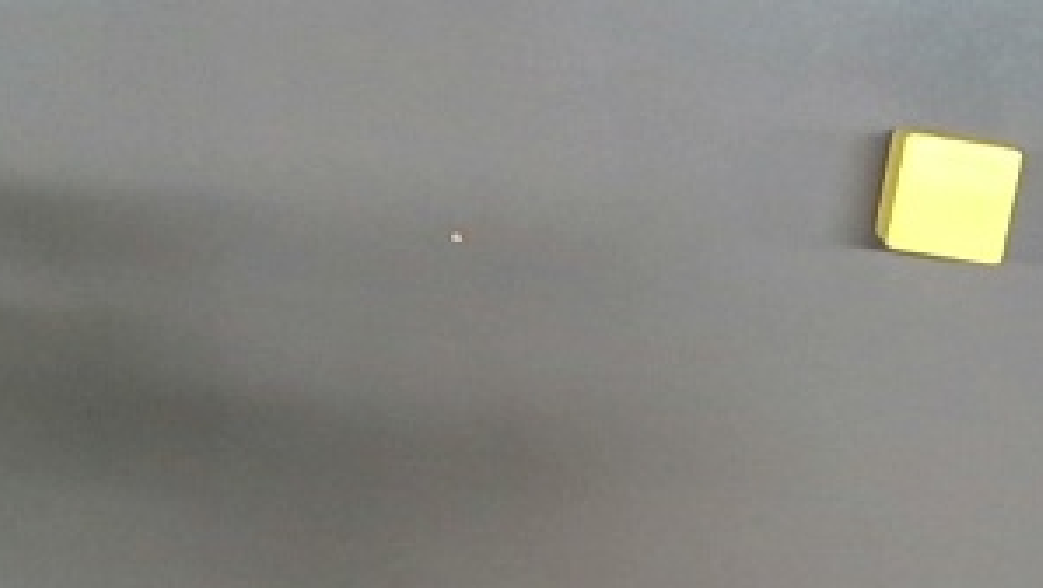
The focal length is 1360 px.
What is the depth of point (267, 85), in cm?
61.6
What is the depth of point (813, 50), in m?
0.608
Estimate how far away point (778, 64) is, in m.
0.609
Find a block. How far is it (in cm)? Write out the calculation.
Location: (946, 194)
Endpoints: (878, 186), (1013, 208)
Span in the image = sqrt((1013 - 878)**2 + (208 - 186)**2) = 137 px
True span ~ 5.9 cm
Distance = focal length * true span / span in the image = 1360 * 5.9 / 137 = 58.6 cm
